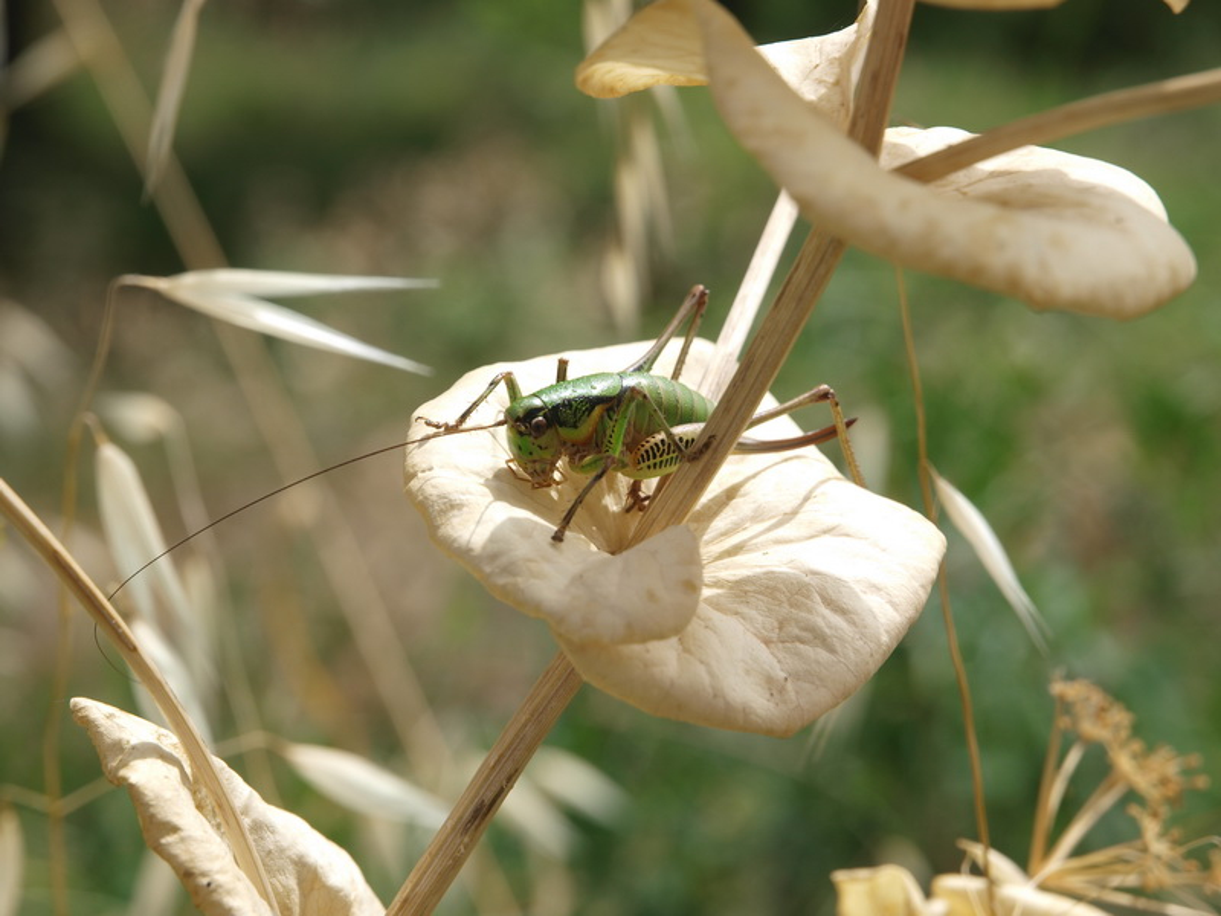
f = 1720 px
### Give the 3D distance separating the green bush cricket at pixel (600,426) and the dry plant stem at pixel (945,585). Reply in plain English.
Around 0.043 metres.

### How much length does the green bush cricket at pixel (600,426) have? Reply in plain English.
0.085 metres, roughly.

